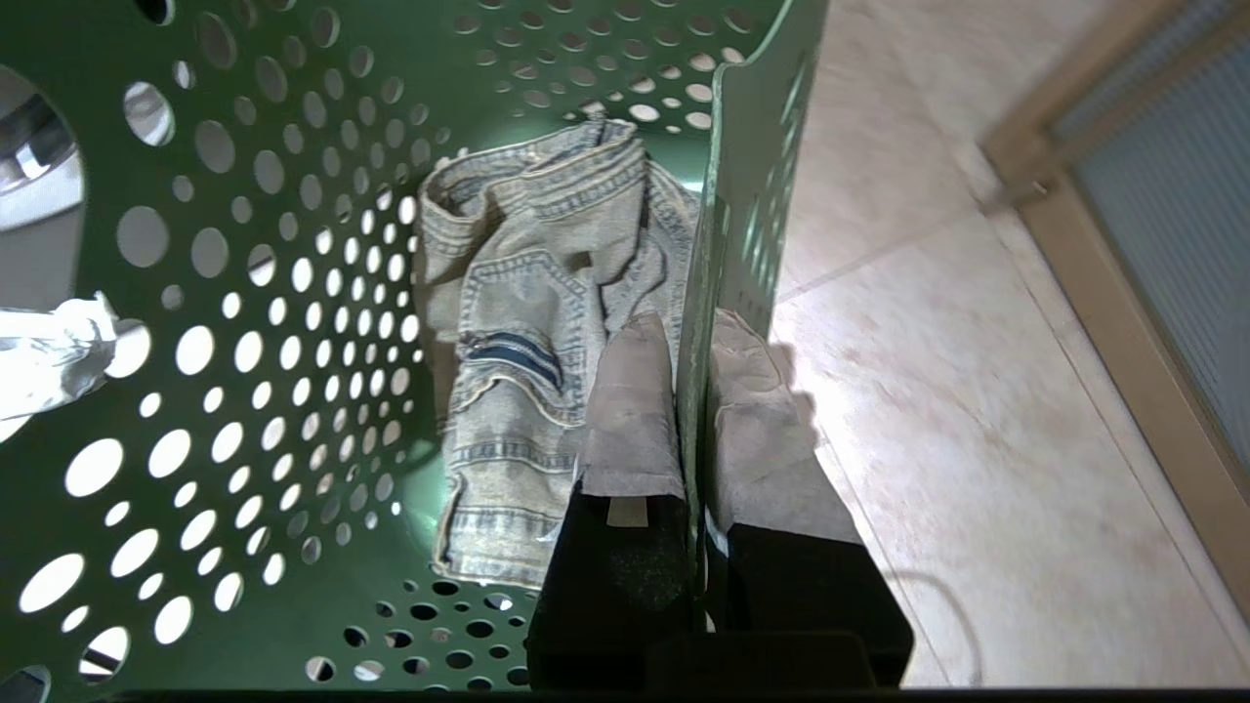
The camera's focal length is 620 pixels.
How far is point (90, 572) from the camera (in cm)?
18.5
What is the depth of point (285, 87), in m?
0.234
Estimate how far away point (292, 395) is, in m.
0.263
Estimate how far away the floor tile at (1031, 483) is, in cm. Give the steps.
Physical size ≈ 34.3 cm
Opposite edges: (890, 564), (1110, 438)
Size in the image = √((1110 - 890)² + (564 - 438)²) = 254 px
Depth = focal length · physical size / size in the image = 620 · 34.3 / 254 = 83.7 cm
